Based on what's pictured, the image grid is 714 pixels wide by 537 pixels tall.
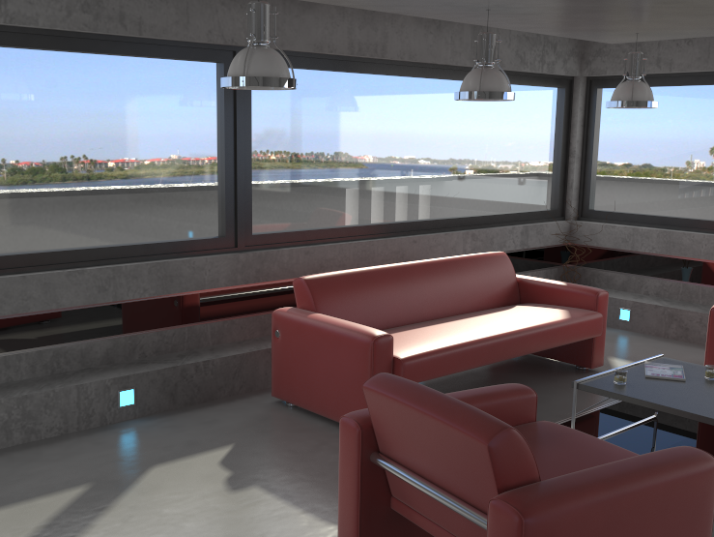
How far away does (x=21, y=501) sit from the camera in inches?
169

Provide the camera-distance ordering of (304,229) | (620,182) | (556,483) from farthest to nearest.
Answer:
1. (620,182)
2. (304,229)
3. (556,483)

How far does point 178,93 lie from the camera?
6.02 m

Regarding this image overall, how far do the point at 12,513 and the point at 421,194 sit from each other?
472cm

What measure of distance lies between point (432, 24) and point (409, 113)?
2.52 ft

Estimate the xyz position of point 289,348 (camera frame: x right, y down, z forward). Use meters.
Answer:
(-0.46, 0.54, 5.74)

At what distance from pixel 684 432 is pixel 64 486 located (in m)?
3.82

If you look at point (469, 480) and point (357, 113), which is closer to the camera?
point (469, 480)

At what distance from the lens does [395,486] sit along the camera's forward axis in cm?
365

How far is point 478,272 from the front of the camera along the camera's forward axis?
22.9 ft

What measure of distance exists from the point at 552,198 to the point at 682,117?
150 centimetres

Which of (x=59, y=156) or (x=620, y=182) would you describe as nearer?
(x=59, y=156)

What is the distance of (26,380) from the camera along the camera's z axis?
5.33m

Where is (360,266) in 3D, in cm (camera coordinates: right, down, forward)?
(3, -1, 722)

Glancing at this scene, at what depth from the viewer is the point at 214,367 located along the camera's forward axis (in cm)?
595

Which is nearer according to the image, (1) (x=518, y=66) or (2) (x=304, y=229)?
(2) (x=304, y=229)

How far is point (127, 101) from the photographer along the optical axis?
577 cm

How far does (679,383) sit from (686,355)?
2.54m

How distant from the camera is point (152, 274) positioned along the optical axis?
19.3ft

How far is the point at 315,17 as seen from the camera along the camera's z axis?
6564 mm

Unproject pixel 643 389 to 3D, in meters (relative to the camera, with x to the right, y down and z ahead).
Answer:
(1.67, 0.70, 5.00)

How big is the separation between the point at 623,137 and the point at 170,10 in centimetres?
509

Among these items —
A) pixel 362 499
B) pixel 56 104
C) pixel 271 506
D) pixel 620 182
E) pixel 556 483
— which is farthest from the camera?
pixel 620 182
